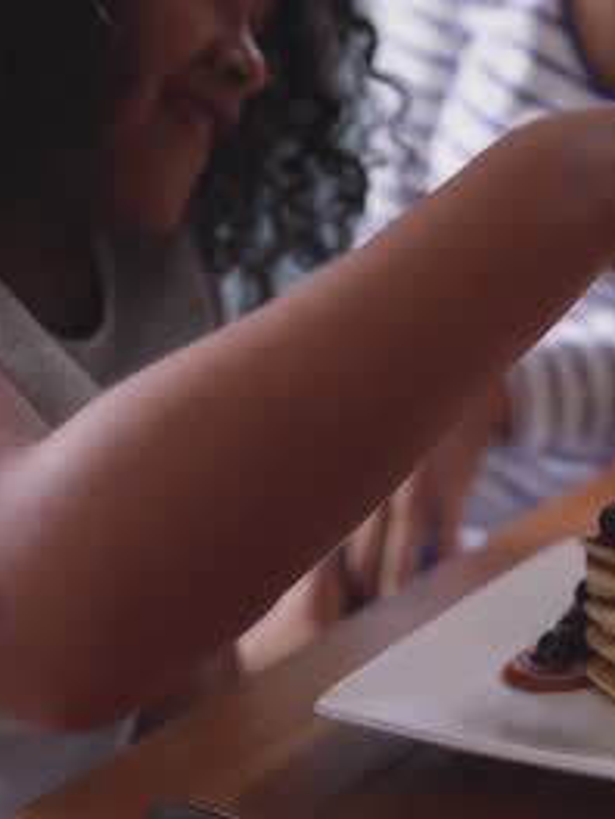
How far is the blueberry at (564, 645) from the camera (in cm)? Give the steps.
Opposite edges: (534, 650), (588, 650)
Real size ≈ 2.8 cm
Size in the image = 588 − 534 = 54 px
Focal length ≈ 1620 px
Distance = focal length × real size ÷ size in the image = 1620 × 2.8 ÷ 54 = 84.0 cm
